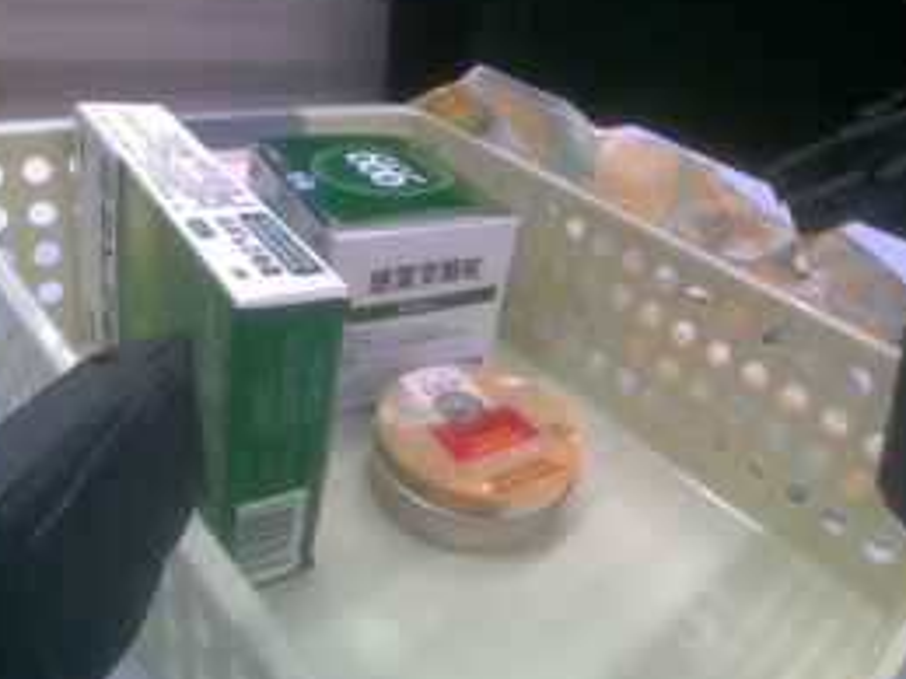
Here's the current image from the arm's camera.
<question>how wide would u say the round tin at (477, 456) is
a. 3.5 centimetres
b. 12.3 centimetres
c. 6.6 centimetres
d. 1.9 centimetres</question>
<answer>c.</answer>
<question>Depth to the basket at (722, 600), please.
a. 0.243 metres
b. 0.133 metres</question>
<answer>a.</answer>
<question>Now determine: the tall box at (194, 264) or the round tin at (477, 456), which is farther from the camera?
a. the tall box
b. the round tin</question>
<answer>b.</answer>
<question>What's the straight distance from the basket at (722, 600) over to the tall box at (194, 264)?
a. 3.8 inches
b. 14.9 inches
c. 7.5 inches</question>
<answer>c.</answer>
